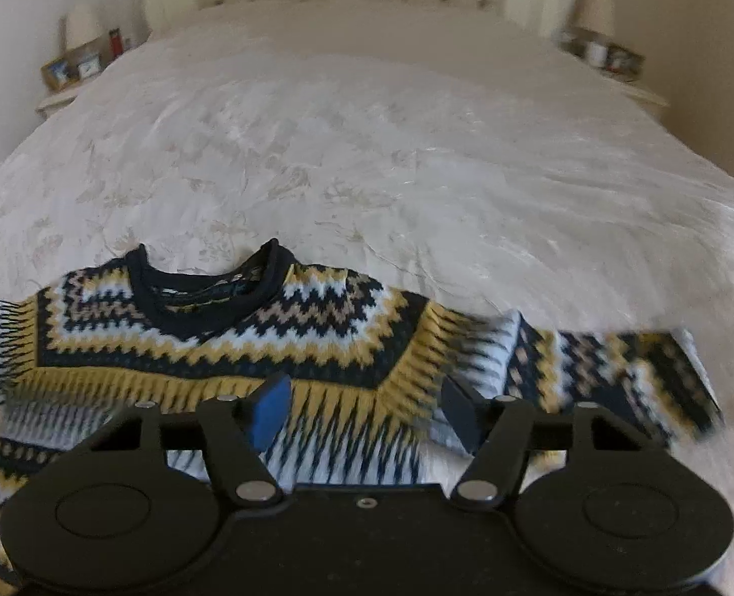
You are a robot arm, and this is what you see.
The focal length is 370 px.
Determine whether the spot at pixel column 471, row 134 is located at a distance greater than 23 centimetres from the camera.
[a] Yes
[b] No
[a] Yes

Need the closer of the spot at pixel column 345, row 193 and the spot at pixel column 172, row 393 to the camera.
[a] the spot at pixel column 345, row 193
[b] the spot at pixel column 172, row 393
[b] the spot at pixel column 172, row 393

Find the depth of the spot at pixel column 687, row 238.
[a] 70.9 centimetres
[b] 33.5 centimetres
[b] 33.5 centimetres

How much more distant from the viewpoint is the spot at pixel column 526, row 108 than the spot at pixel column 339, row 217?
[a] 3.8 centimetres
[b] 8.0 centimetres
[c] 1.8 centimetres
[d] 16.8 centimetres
[d] 16.8 centimetres

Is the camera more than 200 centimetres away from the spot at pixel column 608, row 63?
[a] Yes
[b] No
[b] No

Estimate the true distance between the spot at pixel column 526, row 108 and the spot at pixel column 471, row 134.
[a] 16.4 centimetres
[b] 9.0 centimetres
[a] 16.4 centimetres

